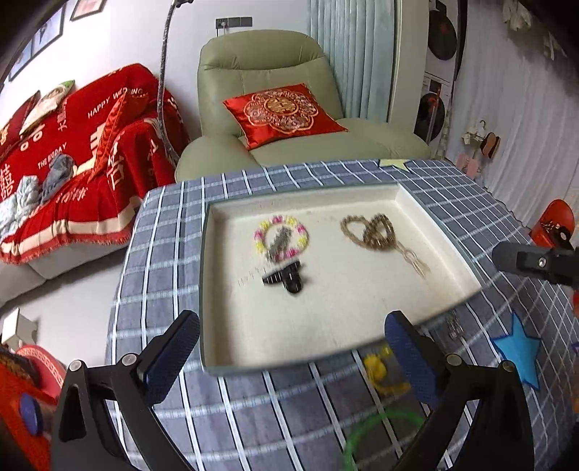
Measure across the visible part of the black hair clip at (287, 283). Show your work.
Real size: about 2.6 cm
Opposite edges: (280, 269), (292, 293)
Size in pixels = sqrt((292 - 280)^2 + (293 - 269)^2) = 27 px
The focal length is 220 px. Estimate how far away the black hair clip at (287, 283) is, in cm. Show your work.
Distance from the camera = focal length * real size / size in pixels = 220 * 2.6 / 27 = 21.2 cm
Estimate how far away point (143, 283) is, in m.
0.218
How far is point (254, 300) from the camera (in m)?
0.210
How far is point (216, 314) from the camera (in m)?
0.196
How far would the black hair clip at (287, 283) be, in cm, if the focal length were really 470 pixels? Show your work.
Distance from the camera = focal length * real size / size in pixels = 470 * 2.6 / 27 = 45.3 cm
